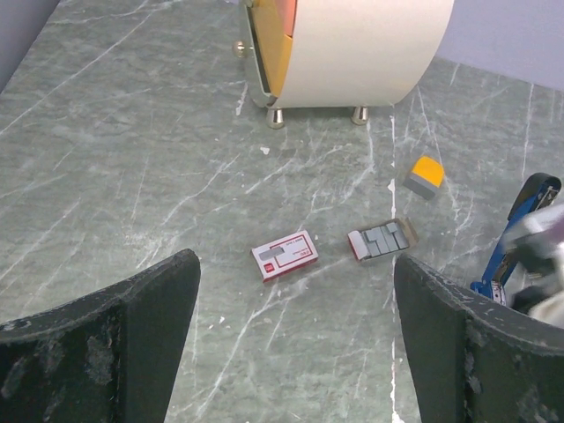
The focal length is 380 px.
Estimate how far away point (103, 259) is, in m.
0.399
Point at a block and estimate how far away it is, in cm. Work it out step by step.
Position in the image: (425, 178)
Opposite edges: (412, 169), (439, 185)
Span in the image = sqrt((439 - 412)^2 + (185 - 169)^2) = 31 px
Physical span ≈ 4.3 cm
Distance = focal length * physical span / span in the image = 380 * 4.3 / 31 = 52.7 cm
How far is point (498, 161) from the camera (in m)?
0.587
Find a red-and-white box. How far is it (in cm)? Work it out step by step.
Position in the image: (285, 255)
Opposite edges: (258, 265), (312, 244)
Span in the image = sqrt((312 - 258)^2 + (265 - 244)^2) = 58 px
Physical span ≈ 6.6 cm
Distance = focal length * physical span / span in the image = 380 * 6.6 / 58 = 43.2 cm
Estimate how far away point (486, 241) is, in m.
0.517
